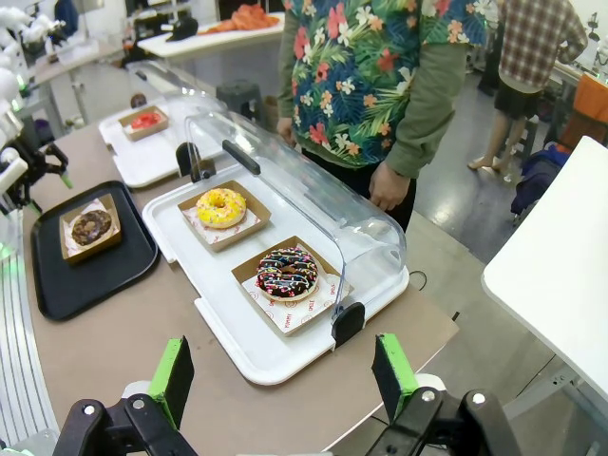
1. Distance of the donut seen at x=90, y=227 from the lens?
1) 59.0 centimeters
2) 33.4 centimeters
1) 59.0 centimeters
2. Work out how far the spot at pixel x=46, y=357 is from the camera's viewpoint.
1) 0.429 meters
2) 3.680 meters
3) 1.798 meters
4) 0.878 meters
1) 0.429 meters
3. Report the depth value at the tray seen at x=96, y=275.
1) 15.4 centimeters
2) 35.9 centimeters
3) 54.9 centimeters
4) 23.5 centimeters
3) 54.9 centimeters
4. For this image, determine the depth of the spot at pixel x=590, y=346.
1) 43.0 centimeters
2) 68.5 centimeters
1) 43.0 centimeters
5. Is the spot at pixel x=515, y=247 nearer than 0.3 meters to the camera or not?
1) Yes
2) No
2) No
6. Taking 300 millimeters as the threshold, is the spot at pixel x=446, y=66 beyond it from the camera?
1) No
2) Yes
2) Yes
